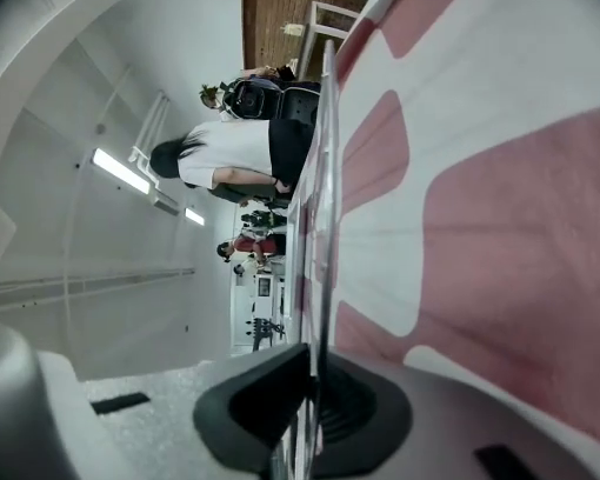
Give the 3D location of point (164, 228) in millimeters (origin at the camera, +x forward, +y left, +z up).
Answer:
(3742, 3240, 335)

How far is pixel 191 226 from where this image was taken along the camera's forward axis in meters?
5.20

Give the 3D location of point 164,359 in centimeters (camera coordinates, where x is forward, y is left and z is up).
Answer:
(328.7, 349.6, -287.5)

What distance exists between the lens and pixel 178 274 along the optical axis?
436.1cm

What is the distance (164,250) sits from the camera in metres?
3.77

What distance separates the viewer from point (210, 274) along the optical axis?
5.50 m

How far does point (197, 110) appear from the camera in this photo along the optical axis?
8.273ft

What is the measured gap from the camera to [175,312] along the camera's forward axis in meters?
4.24

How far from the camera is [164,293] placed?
375.9cm

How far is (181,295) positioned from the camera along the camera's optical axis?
4.65 meters

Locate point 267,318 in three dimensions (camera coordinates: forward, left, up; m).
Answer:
(2.338, 0.468, -1.092)

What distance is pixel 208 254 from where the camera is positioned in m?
5.50
